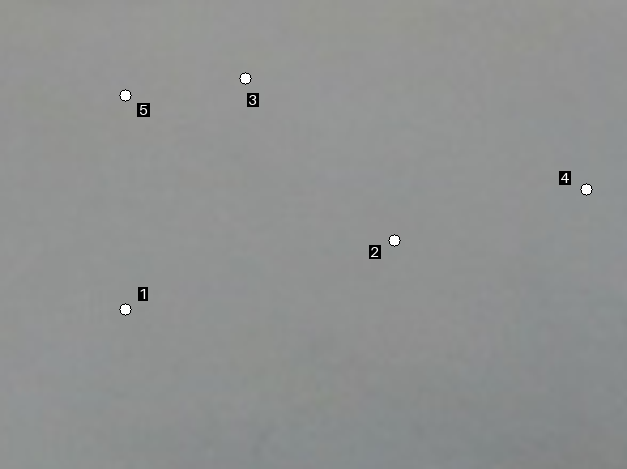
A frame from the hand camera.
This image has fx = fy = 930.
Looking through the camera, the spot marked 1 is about 7.6 inches away.
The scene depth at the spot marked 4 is 8.7 inches.
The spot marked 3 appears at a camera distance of 10.2 inches.
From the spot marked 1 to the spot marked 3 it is 3.6 inches.
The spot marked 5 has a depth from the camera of 10.0 inches.
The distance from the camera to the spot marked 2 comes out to 8.2 inches.
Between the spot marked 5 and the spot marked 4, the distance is 4.9 inches.
